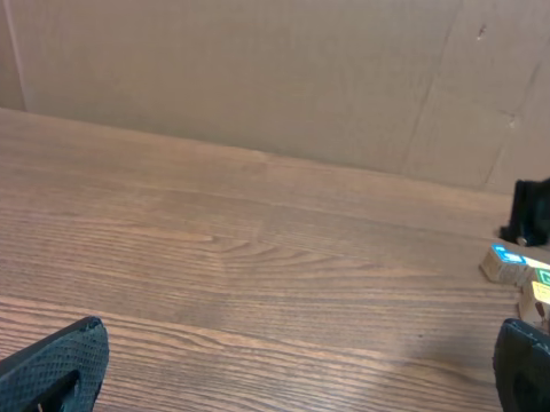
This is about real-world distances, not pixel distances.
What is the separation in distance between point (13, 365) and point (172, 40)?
58.0cm

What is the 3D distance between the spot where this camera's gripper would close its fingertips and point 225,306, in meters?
0.236

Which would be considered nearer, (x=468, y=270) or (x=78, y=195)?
(x=468, y=270)

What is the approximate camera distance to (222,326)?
0.301 meters

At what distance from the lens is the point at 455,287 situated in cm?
38.0

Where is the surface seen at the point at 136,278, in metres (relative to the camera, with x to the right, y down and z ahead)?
(-0.122, 0.065, 0.336)

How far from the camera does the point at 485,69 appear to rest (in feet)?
1.713

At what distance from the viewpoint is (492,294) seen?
37.6 centimetres

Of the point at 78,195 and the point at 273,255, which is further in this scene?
the point at 78,195

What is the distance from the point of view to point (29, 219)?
0.390 m

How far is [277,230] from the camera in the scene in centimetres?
42.9

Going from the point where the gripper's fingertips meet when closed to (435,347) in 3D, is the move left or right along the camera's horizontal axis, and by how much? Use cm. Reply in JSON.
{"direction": "right", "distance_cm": 13.3}

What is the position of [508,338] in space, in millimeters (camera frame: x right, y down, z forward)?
(53, 30, 80)

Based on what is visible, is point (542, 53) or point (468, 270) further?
point (542, 53)

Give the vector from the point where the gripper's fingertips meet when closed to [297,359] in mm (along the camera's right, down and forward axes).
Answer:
(13, 84, 187)

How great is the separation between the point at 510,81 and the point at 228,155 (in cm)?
43.7

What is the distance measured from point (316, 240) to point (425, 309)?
0.135 meters

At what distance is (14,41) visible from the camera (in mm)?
603

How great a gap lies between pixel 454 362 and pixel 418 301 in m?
0.068

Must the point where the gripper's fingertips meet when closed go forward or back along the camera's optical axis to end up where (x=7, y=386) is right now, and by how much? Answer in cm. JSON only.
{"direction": "back", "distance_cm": 3.1}

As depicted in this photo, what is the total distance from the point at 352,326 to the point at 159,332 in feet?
0.517

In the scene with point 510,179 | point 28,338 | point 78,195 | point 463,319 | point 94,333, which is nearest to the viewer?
point 94,333

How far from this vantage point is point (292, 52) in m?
0.549

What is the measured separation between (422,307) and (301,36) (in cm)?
40.5

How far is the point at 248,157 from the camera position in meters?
0.594

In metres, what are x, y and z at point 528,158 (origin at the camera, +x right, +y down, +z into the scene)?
(0.412, -0.077, 0.577)

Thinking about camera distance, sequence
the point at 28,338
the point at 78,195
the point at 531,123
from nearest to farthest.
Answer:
the point at 28,338
the point at 78,195
the point at 531,123
